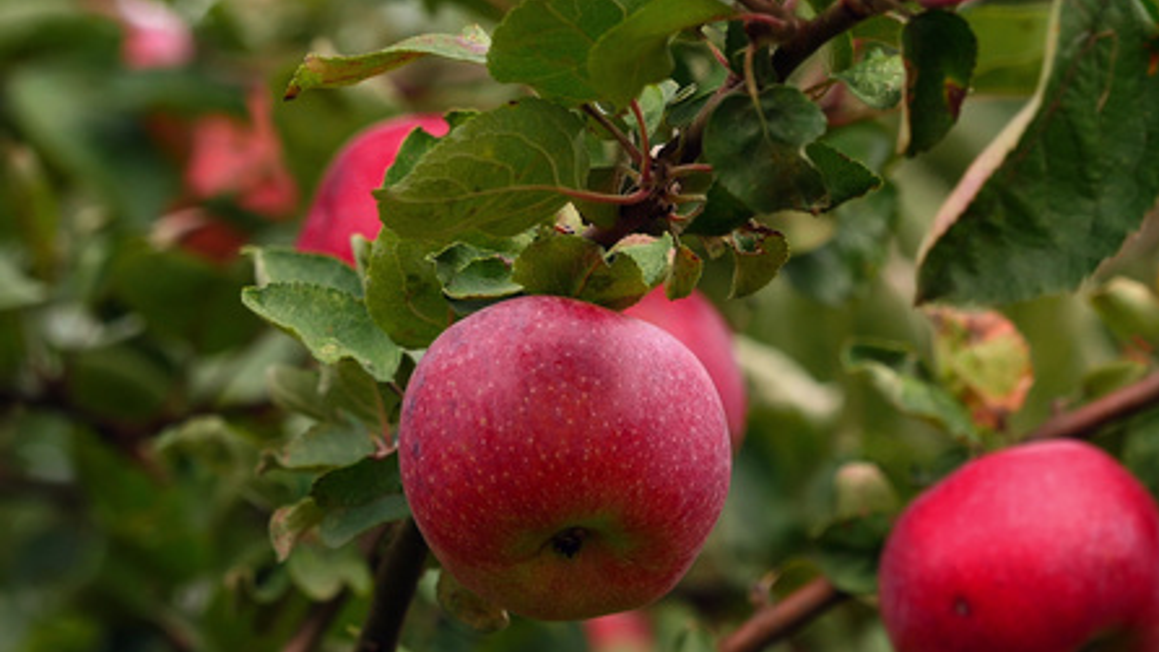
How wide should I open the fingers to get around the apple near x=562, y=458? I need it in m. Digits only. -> 0.073
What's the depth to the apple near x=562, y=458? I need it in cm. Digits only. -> 52.3
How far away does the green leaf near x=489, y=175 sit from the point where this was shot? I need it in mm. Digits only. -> 525
